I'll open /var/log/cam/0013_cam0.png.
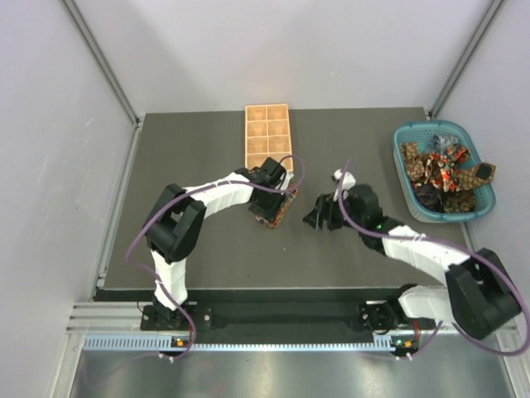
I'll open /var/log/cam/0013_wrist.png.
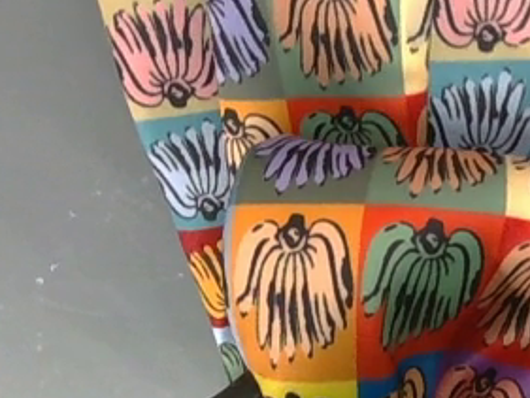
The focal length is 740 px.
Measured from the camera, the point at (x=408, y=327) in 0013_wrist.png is 3.9 in away.
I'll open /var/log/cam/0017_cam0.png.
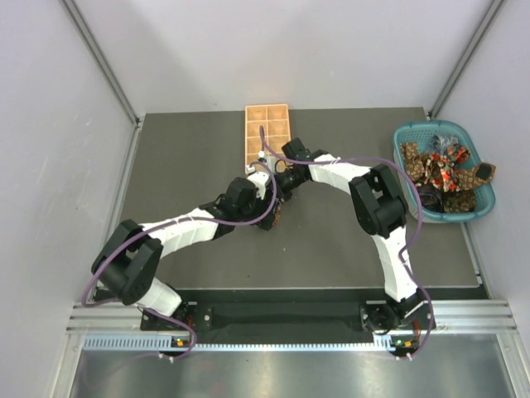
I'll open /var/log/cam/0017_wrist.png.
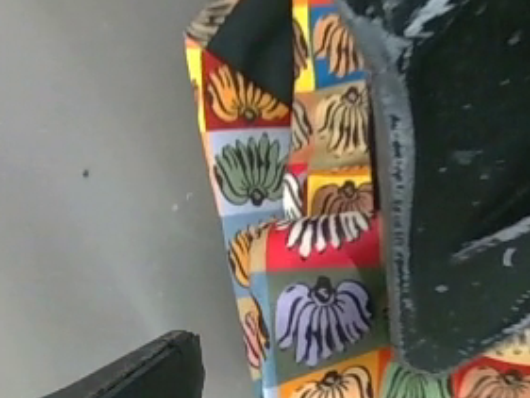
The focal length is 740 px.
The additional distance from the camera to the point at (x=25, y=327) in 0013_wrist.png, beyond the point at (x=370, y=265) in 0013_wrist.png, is 2.5 in.
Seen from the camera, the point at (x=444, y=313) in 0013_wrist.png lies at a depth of 3.8 in.
